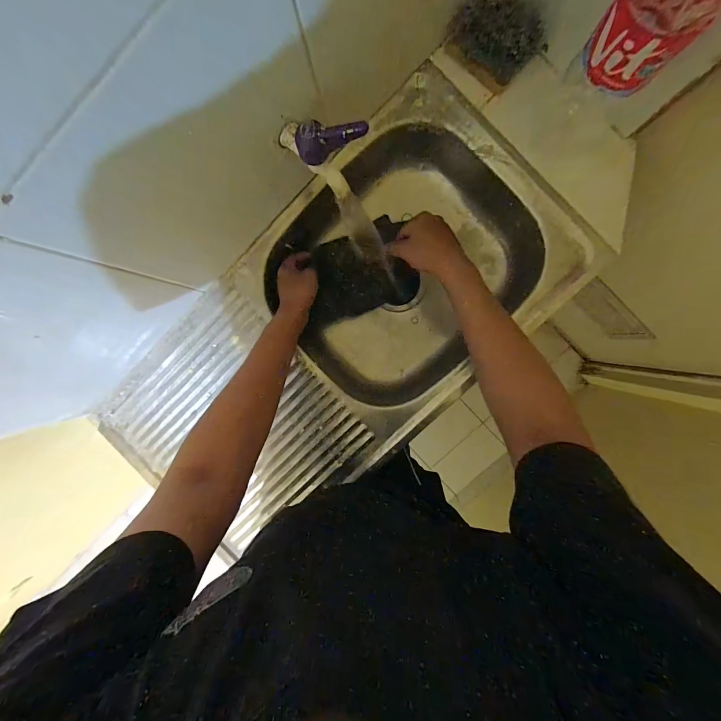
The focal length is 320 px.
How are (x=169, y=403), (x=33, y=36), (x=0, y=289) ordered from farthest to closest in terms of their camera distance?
(x=169, y=403)
(x=33, y=36)
(x=0, y=289)

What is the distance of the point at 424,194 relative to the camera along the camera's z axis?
58.3cm

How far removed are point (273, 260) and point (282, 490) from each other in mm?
390

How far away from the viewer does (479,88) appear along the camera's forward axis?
47.0cm

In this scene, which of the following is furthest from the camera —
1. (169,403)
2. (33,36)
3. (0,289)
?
(169,403)

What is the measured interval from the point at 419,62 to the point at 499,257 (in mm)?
319

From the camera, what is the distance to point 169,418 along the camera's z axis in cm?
57.3

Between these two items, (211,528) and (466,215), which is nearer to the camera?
(211,528)

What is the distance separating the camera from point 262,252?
0.533 m

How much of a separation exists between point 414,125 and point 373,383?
16.82 inches

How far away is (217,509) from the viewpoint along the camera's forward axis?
1.151 ft

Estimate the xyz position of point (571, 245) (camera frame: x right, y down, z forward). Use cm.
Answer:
(31.4, -17.1, 47.9)

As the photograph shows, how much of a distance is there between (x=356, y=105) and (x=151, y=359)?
534mm

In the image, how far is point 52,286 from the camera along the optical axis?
390 millimetres

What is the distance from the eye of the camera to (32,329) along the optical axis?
1.273 ft

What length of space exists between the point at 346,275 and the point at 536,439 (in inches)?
16.37

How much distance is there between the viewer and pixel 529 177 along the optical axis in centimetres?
48.0

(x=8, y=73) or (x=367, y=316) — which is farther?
(x=367, y=316)

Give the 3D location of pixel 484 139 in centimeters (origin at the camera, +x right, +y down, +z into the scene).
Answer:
(18.7, -33.4, 48.7)

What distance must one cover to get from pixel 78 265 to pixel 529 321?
0.636 m

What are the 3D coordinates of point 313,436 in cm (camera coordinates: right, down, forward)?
(-7.9, 12.8, 54.6)

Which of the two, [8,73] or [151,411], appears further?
[151,411]

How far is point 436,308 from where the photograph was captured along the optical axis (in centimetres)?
62.9
